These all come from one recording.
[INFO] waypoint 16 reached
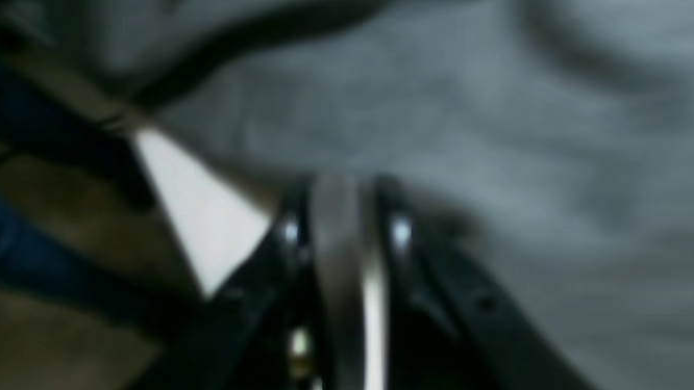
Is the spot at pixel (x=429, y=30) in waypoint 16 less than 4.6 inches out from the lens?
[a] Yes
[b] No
b

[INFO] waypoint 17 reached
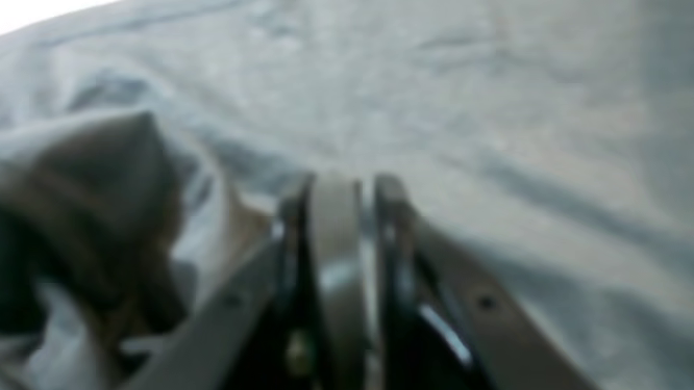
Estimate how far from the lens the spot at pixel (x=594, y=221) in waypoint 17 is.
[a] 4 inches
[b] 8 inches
b

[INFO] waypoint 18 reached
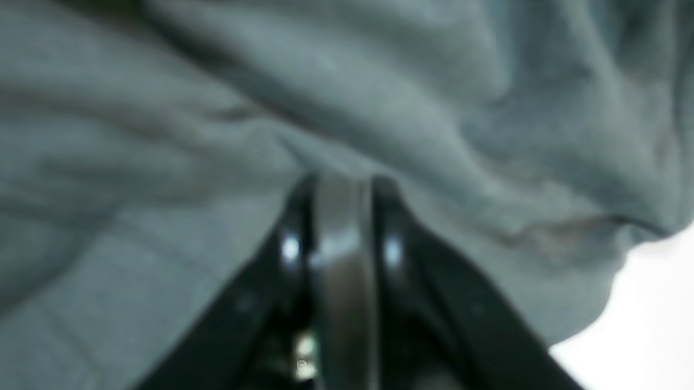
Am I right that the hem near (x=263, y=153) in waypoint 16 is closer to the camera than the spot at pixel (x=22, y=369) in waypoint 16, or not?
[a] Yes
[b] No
a

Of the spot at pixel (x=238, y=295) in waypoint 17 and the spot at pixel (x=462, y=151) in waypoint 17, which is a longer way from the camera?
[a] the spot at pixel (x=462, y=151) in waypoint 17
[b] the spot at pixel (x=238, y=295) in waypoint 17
a

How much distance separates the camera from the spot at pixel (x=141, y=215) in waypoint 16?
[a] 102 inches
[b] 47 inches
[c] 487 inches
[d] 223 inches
b

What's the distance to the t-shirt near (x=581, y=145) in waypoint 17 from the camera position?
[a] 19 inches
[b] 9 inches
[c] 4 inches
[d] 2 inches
b

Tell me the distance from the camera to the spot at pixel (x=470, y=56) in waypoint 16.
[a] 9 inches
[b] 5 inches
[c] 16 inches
a

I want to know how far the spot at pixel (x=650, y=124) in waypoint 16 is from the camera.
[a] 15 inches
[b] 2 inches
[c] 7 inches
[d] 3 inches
c

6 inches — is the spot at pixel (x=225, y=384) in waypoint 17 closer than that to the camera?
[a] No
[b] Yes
b

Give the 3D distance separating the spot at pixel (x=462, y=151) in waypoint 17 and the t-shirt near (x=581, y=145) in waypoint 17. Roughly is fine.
2 inches

